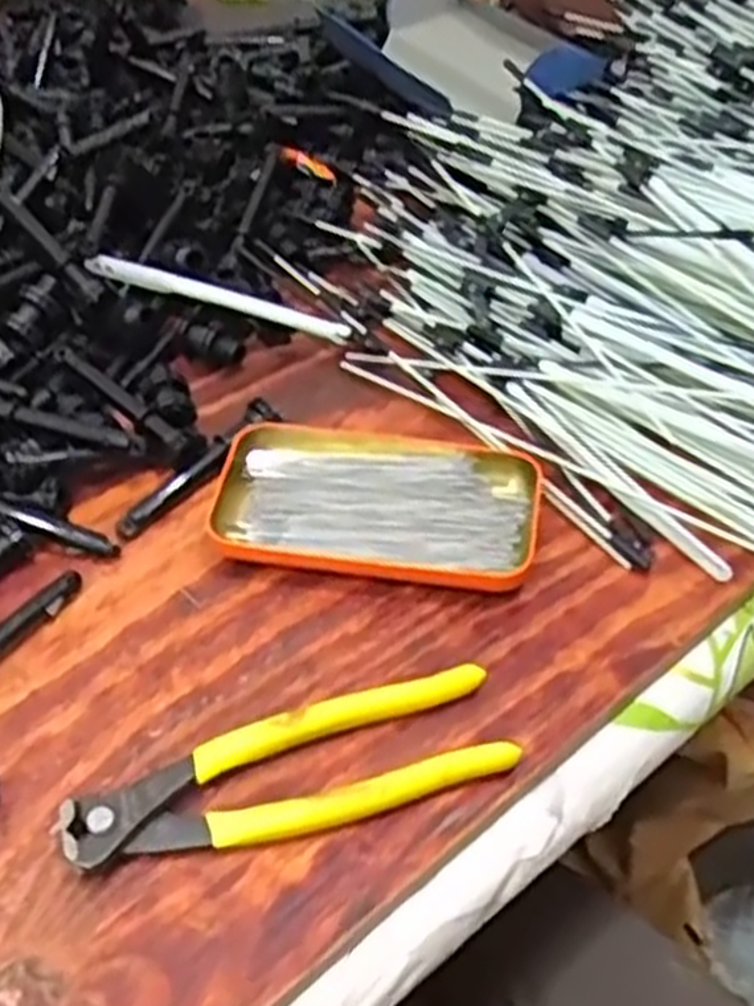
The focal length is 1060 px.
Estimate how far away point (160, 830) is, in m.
0.39
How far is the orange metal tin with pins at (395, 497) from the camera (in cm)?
47.9
